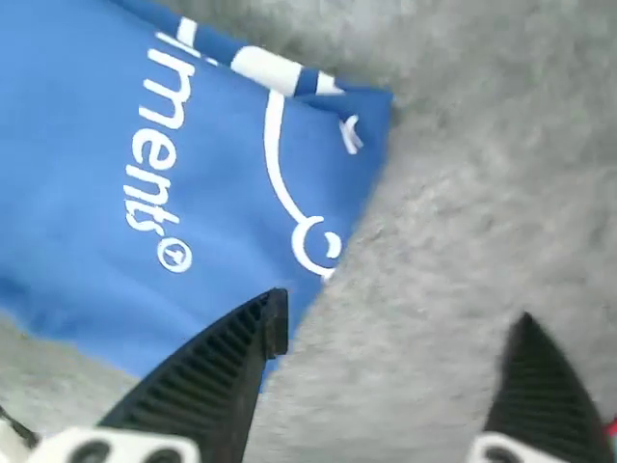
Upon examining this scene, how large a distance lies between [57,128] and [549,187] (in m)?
0.190

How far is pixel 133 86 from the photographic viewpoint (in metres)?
0.153

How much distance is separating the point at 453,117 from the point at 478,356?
0.122 metres

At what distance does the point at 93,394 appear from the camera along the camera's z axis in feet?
0.770

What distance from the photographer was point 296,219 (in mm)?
169

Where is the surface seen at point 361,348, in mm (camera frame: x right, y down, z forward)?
(21, 58, 216)

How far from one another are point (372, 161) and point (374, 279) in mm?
59

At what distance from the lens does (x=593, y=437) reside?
0.073 meters

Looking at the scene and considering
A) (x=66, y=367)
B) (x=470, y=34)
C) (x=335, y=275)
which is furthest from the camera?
(x=66, y=367)

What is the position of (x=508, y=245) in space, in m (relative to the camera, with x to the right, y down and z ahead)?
(0.081, 0.006, 0.186)

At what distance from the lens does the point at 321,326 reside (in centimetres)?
21.0

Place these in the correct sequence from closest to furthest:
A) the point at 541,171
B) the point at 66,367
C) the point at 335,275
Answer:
the point at 541,171, the point at 335,275, the point at 66,367

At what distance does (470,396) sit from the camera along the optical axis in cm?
23.1

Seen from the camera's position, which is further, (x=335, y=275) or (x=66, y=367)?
(x=66, y=367)

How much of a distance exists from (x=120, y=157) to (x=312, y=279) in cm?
8.9

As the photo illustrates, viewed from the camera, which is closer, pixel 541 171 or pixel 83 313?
pixel 541 171

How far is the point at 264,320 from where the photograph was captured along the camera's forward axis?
116 millimetres

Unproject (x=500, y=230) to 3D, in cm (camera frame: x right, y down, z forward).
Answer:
(7.7, -0.1, 18.3)

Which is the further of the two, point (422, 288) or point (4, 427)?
point (4, 427)

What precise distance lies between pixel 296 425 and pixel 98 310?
123mm

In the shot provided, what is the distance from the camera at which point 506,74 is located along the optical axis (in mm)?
153

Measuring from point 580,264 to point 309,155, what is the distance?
0.129 metres

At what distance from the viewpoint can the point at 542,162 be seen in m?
0.169
